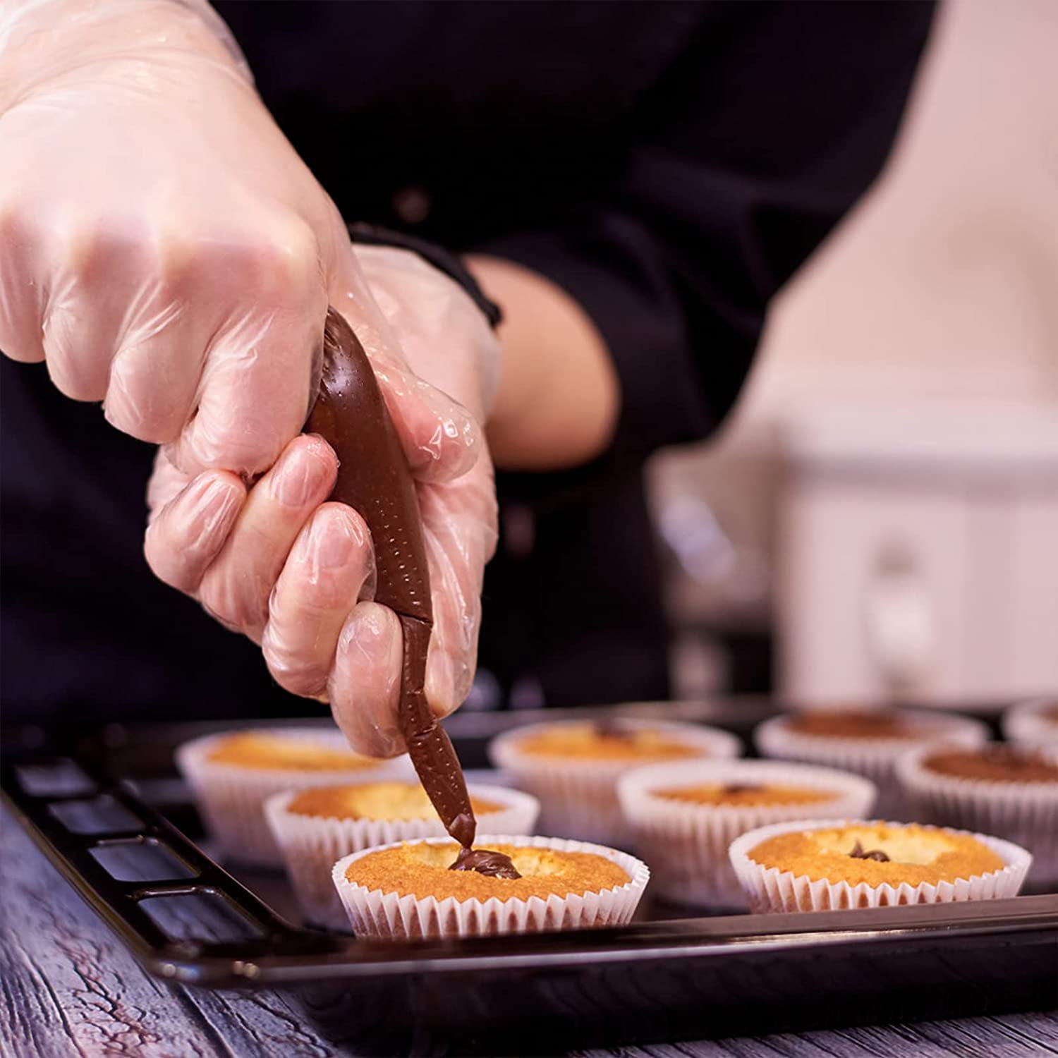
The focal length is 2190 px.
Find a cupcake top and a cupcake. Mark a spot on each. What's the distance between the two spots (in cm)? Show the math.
Cupcake top: at (470, 884), depth ≈ 48.8 cm
Cupcake: at (488, 899), depth ≈ 48.1 cm
Gap across the image ≈ 0.5 cm
Depth gap = 48.8 - 48.1 = 0.7 cm
Distance = √(gap across the image² + depth gap²) = √(0.5² + 0.7²) = 0.9 cm
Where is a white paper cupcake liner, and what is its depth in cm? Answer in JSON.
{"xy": [491, 910], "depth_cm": 48.1}
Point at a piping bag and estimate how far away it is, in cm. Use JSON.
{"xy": [395, 566], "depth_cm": 47.6}
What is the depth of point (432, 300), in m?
0.552
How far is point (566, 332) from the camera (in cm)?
70.3
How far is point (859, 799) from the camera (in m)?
0.621
